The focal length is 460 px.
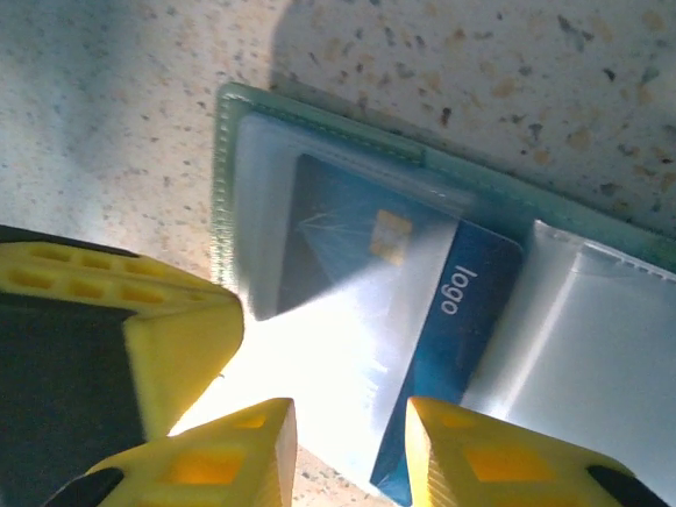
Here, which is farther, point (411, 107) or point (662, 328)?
point (411, 107)

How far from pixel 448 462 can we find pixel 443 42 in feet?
0.24

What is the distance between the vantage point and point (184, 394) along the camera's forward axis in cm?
11.3

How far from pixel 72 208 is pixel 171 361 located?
0.14 metres

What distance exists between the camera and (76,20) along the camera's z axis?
0.518ft

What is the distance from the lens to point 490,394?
0.317ft

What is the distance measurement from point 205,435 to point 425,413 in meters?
0.04

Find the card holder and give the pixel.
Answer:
[232, 177]

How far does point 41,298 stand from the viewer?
0.09 metres

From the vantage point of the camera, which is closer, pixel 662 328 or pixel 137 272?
pixel 662 328

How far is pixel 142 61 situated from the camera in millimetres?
143

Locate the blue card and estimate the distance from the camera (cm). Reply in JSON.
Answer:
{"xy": [435, 280], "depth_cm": 9.5}

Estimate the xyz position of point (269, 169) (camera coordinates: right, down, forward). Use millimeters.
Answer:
(-17, -21, 111)

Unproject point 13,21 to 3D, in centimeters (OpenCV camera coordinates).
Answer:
(-13.2, -9.4, 18.4)

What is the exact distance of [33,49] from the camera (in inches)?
7.17

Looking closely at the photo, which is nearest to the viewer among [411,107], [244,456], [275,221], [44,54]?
[244,456]

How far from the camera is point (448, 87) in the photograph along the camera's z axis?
0.293ft

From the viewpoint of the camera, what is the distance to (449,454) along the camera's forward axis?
0.07 meters
